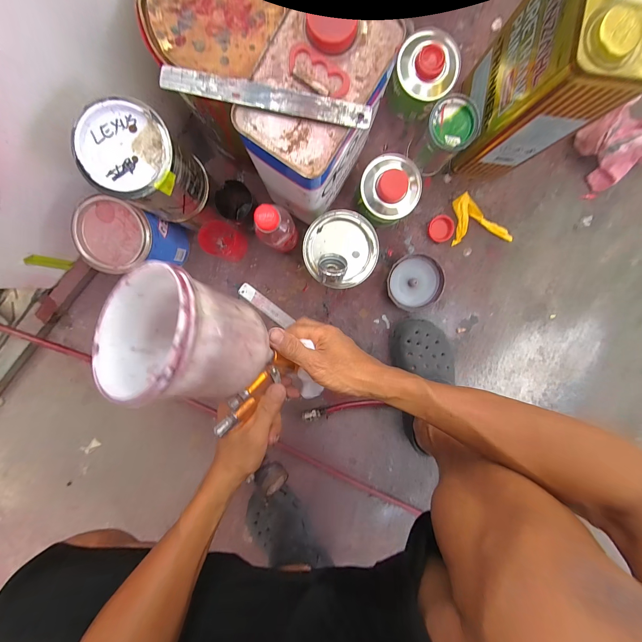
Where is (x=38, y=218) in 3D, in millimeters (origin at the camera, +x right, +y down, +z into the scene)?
(-400, -145, 388)

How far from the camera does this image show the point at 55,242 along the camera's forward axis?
43.8cm

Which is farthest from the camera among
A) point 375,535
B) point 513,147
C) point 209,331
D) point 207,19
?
point 375,535

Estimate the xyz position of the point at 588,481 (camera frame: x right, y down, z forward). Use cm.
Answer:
(20.3, 12.2, 20.8)

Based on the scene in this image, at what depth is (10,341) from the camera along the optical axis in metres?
0.510

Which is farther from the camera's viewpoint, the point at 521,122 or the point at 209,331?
the point at 521,122

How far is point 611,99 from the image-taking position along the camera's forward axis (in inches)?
11.92

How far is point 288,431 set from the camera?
0.562m

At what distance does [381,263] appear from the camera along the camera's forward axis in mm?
534

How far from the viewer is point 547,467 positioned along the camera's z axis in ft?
0.745

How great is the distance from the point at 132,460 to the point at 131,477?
0.040 m

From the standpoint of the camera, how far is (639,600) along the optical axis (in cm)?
12.7

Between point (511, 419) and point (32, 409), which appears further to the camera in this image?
point (32, 409)

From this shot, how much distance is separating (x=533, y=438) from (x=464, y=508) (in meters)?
0.084

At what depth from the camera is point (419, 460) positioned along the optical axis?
0.583 metres

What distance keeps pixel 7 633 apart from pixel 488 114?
87.9 centimetres

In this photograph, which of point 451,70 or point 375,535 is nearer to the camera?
point 451,70

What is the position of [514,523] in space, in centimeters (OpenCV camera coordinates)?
(12.8, 13.4, 18.1)

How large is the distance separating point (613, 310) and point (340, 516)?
0.722m

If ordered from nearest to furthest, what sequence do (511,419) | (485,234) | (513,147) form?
1. (511,419)
2. (513,147)
3. (485,234)

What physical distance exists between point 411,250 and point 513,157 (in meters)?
0.204

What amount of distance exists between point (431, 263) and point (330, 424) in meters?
0.377

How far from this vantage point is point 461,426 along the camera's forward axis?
0.882 ft
